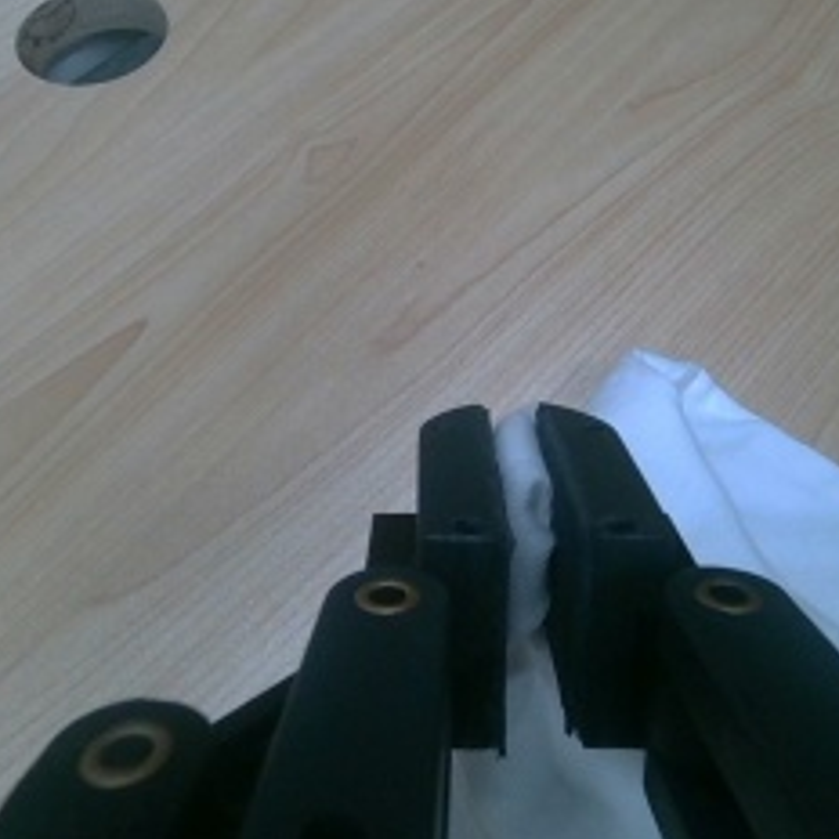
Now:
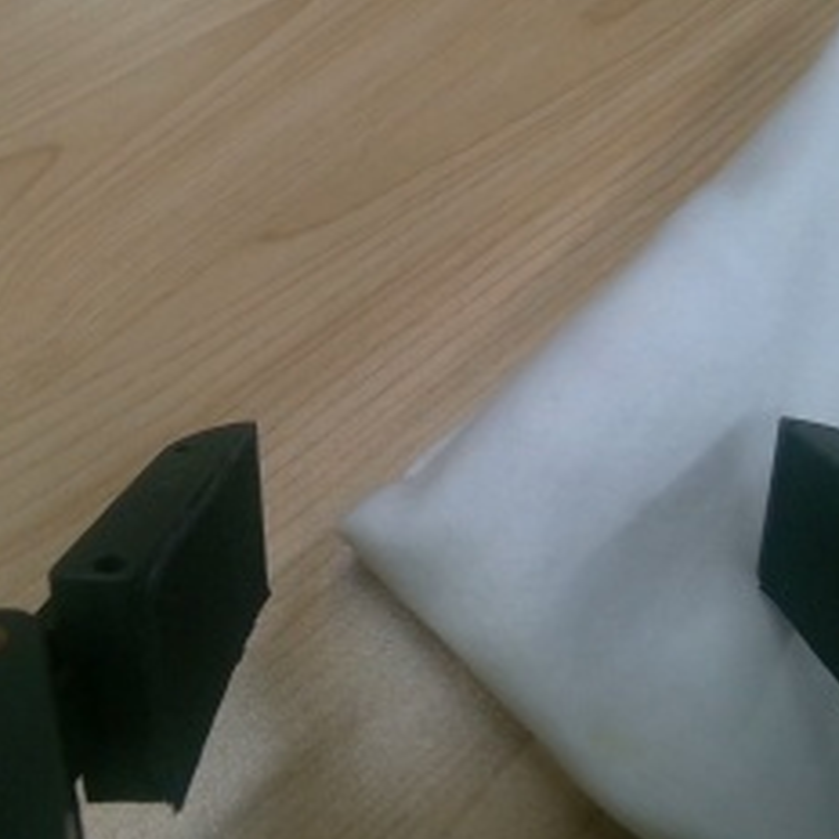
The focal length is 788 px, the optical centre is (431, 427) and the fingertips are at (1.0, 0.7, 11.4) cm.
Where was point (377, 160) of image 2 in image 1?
[195, 511]
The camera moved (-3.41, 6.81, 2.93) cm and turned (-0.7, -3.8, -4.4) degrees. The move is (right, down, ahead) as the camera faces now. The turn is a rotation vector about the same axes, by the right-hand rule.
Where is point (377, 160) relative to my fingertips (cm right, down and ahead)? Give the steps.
Same point in image 1: (195, 511)
Lens distortion: small
Without the rotation = (195, 511) rotated by (0.7, 3.8, 4.4) degrees = (246, 484)
Shift in y = 484 - 160 = 324 px
Pixels from centre = 484 - 427 = 57 px
Depth = (focal length * move down - pixels from centre * move ahead) / shift = (788 * 6.81 - 57 * 2.93) / 324 = (5366.28 - 167.01) / 324 = 5199.27 / 324 = 16.0 cm
Right of the camera = (x - centre x) * depth / focal length = (377 - 431) * 16.0 / 788 = -1.1 cm
Down from the camera = (y - centre y) * depth / focal length = (160 - 427) * 16.0 / 788 = -5.4 cm
Offset = (right, down, depth) - fingertips = (-1.1, -5.4, 16.0) - (1.0, 0.7, 11.4) = (-2.1, -6.1, 4.6) cm
Between the fingers? no
